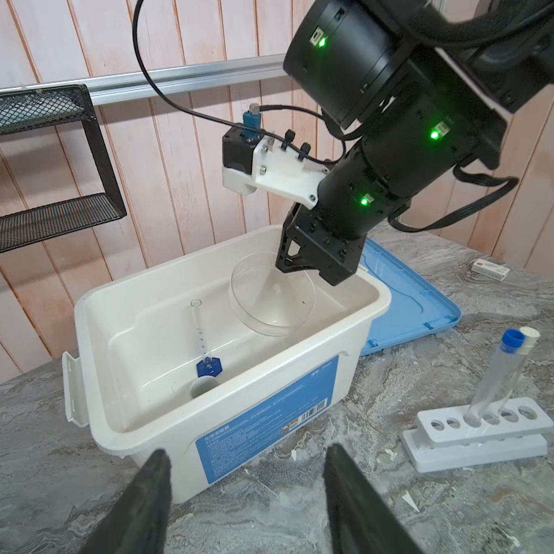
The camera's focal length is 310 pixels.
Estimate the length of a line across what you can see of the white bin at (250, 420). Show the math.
Real span: about 26.3 cm
Edges: (168, 262), (281, 437)
Apparent span = sqrt((281 - 168)^2 + (437 - 262)^2) = 208 px
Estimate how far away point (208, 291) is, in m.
0.485
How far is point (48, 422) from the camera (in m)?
0.461
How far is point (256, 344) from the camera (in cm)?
53.8
